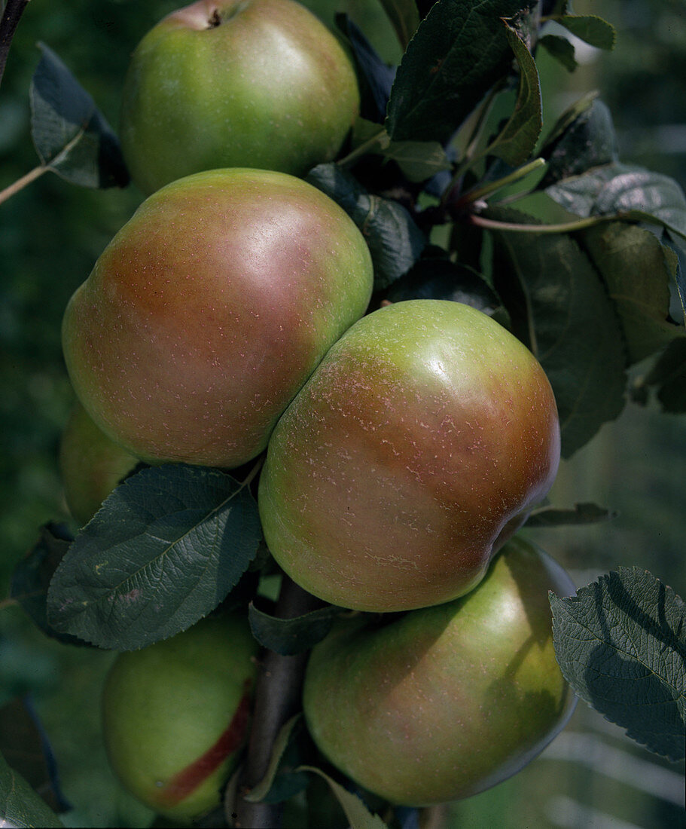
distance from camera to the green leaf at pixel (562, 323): 32.7 cm
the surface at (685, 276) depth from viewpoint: 28.7 cm
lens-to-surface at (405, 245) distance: 30.4 cm
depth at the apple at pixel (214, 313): 26.2 cm
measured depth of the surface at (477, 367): 26.8 cm
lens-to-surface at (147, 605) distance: 28.2 cm
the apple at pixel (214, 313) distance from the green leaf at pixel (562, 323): 11.6 cm
